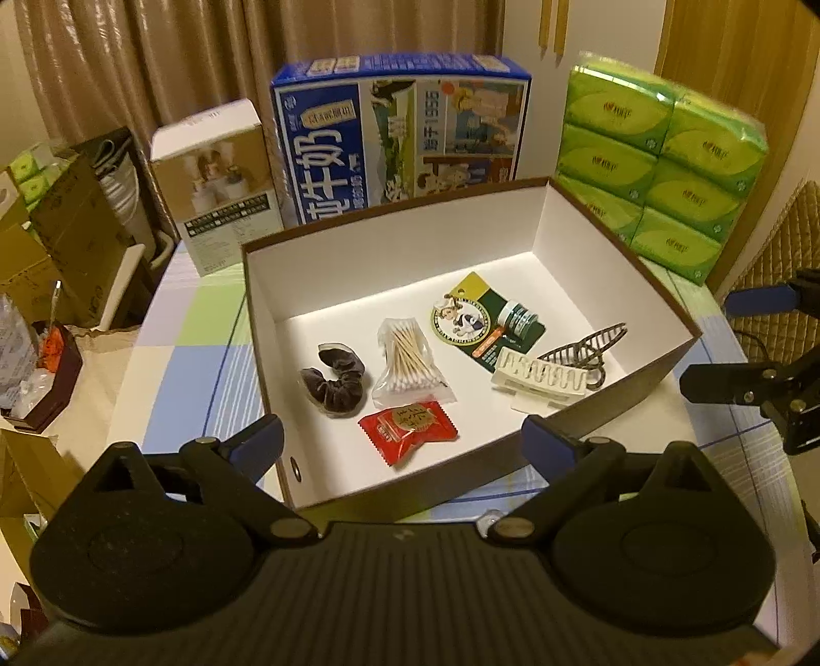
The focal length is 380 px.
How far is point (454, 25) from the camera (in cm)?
93.4
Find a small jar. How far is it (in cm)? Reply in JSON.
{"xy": [520, 321], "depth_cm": 37.2}
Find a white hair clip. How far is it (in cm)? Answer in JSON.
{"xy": [541, 382], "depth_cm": 31.1}
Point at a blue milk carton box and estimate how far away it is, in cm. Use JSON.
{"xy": [400, 128], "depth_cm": 37.8}
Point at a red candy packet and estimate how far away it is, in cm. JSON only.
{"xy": [408, 431], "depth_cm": 30.0}
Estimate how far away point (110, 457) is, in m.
0.071
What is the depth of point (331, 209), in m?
0.460
